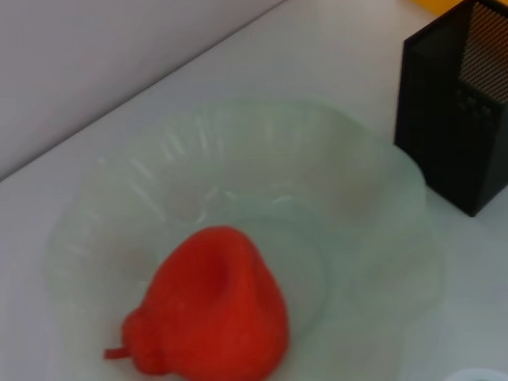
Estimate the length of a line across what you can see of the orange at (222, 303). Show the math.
Physical size ≈ 7.9 cm
Endpoints: (141, 303), (285, 303)
Size in pixels = 285 − 141 = 144 px
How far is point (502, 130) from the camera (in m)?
0.352
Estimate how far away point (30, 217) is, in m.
0.427
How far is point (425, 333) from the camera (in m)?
0.354
